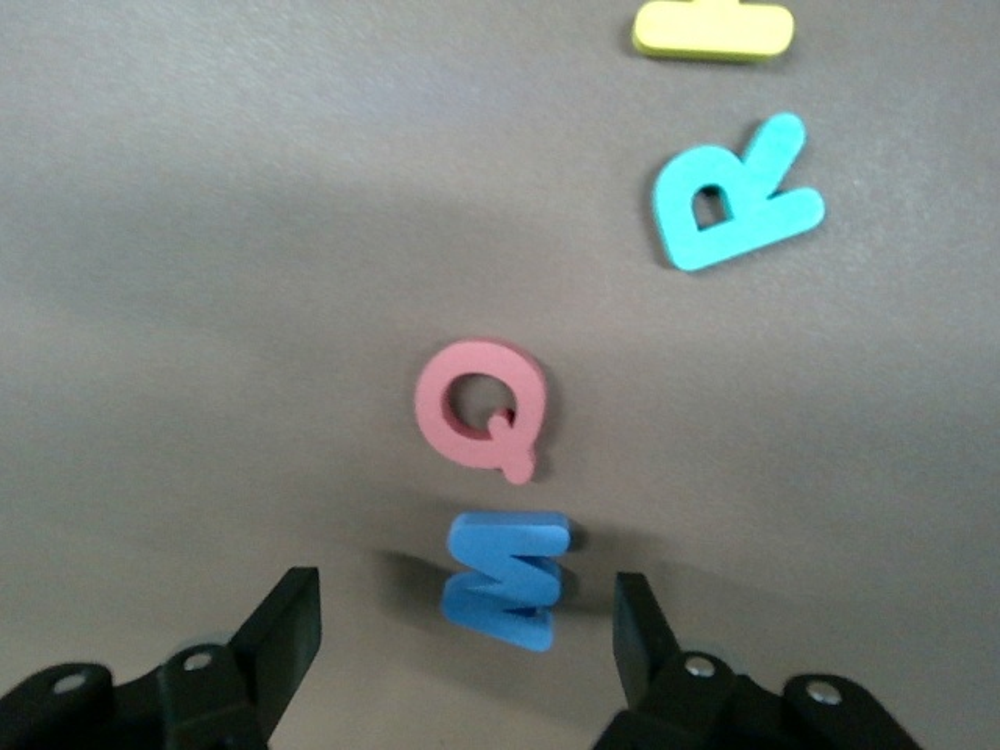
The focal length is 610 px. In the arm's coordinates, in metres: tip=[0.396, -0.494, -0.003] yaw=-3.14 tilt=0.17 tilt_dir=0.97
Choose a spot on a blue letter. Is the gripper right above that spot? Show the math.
Blue letter: at (503, 578)
Spot straight below the gripper: (466, 610)
Gap right in the image ≈ 0.010 m
Gap up in the image ≈ 0.010 m
Image right, in the arm's axes = (cos(yaw), sin(yaw)) = (cos(-3.14), sin(-3.14)) = (-1.000, -0.002)
Image up, in the arm's axes = (-sin(yaw), cos(yaw)) = (0.002, -1.000)
Move = gap right × image right + gap up × image up = 0.010 × (-1.000, -0.002) + 0.010 × (0.002, -1.000) = (-0.010, -0.010) m
Target = tip + move = (0.396, -0.494) + (-0.010, -0.010) = (0.386, -0.504) m
Length of the move = √((-0.010)² + (-0.010)²) = 0.014 m
Lined up (within 0.02 m)? 0.014 < 0.02, so yes
